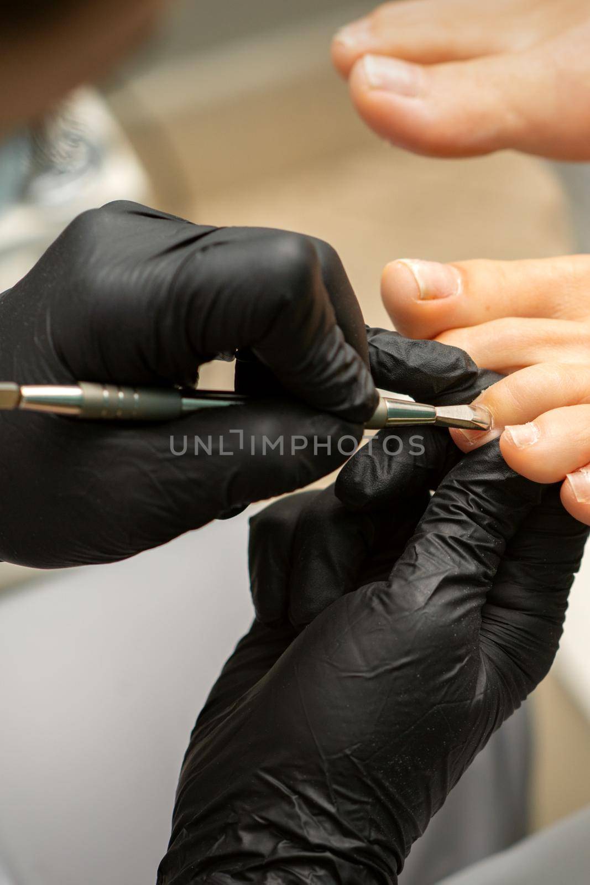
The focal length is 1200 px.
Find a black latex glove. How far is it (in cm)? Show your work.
Position in the image: (362, 491)
Edges: (269, 624), (460, 350)
Size in the image = √((460 − 269)² + (624 − 350)²) = 334 px
True size ≈ 9.2 cm
Distance = focal length × true size / size in the image = 1200 × 9.2 / 334 = 33.1 cm
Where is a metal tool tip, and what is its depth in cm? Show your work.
Position in the image: (464, 417)
Edges: (436, 414), (492, 420)
Size in the image = √((492 − 436)² + (420 − 414)²) = 56 px
True size ≈ 1.5 cm
Distance = focal length × true size / size in the image = 1200 × 1.5 / 56 = 32.1 cm
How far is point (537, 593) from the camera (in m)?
0.33
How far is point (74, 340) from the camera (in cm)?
28.1
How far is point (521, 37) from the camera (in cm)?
47.1
